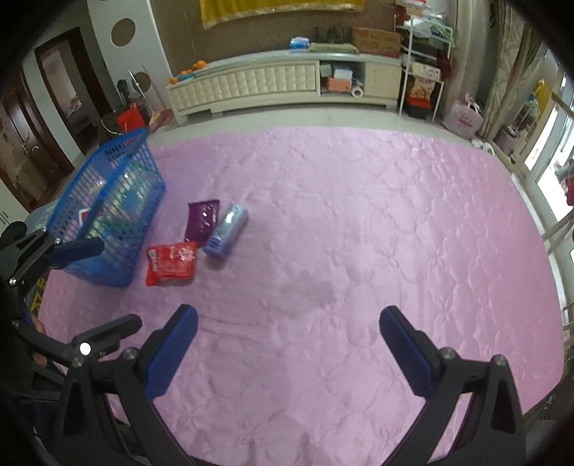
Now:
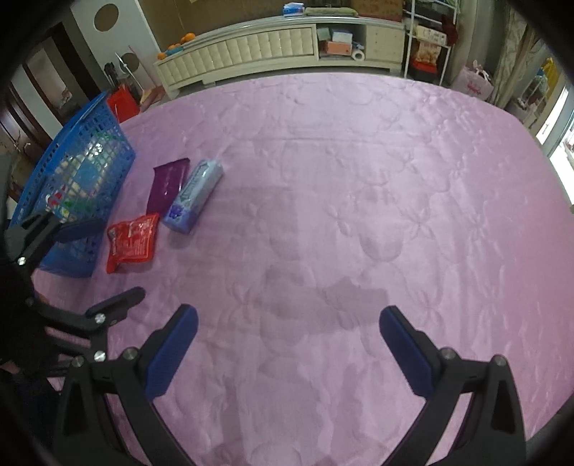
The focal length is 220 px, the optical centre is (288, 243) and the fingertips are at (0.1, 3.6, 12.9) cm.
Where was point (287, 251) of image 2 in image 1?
[296, 275]
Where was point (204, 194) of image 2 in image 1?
[235, 231]
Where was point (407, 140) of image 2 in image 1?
[387, 192]
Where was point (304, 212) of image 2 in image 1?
[309, 249]
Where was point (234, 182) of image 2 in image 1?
[256, 224]
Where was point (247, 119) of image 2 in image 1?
[264, 169]
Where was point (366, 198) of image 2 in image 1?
[352, 239]
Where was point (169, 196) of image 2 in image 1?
[206, 230]
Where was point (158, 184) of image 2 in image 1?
[194, 218]
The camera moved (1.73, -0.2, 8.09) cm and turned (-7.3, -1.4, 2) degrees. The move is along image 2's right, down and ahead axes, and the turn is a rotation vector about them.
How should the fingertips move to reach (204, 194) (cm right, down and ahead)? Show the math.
Match in image 1: (235, 231)
Lens distortion: too large to triangulate
Depth: about 19.6 cm
Right of the camera: about -8.0 cm
Down from the camera: about -4.7 cm
Offset = (right, down, depth) - fingertips = (-8.0, -4.7, 19.6) - (0.1, 3.6, 12.9) = (-8.1, -8.3, 6.7) cm
Between the fingers? no
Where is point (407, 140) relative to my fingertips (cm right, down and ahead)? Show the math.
Match in image 1: (387, 192)
Lens distortion: too large to triangulate
Depth: about 20.2 cm
Right of the camera: about 13.4 cm
Down from the camera: about -11.6 cm
Offset = (right, down, depth) - fingertips = (13.4, -11.6, 20.2) - (0.1, 3.6, 12.9) = (13.3, -15.2, 7.3) cm
Between the fingers? no
